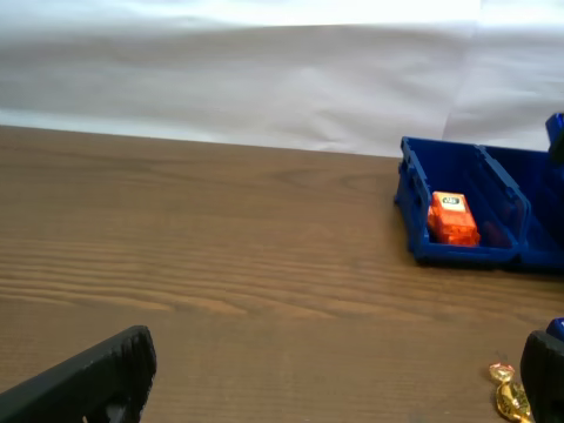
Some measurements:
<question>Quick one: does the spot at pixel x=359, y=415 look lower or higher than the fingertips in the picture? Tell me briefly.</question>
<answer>The spot at pixel x=359, y=415 is lower in the picture.</answer>
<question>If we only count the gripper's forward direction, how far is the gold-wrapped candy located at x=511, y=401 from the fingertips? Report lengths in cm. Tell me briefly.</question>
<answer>Something like 11.4 cm.</answer>
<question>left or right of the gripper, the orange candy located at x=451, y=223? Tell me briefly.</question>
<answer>Hmm, right.</answer>
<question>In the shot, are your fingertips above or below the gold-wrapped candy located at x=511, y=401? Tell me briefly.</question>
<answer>The fingertips appear above the gold-wrapped candy located at x=511, y=401 in the shot.</answer>
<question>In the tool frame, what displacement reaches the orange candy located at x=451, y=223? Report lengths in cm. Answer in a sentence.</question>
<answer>In the gripper's frame, the offset from the fingertips to the orange candy located at x=451, y=223 is 10.6 cm right, 11.0 cm down and 27.9 cm forward.</answer>
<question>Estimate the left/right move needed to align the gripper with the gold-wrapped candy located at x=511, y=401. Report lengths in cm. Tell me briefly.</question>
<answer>For the gold-wrapped candy located at x=511, y=401: 11.9 cm right.</answer>
